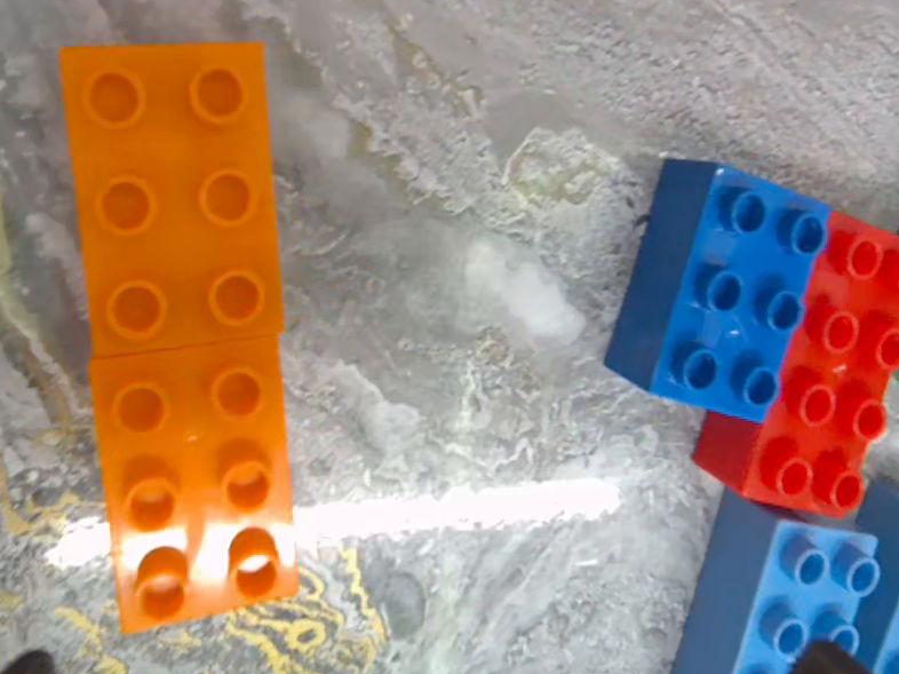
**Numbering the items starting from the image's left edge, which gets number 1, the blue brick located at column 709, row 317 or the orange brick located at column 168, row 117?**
the orange brick

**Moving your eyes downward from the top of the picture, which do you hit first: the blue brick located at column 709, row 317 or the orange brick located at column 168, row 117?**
the orange brick

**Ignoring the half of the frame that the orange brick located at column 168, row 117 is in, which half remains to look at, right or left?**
right

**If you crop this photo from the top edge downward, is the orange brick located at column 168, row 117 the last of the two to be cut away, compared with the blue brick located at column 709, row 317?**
no

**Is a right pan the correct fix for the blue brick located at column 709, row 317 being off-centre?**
yes

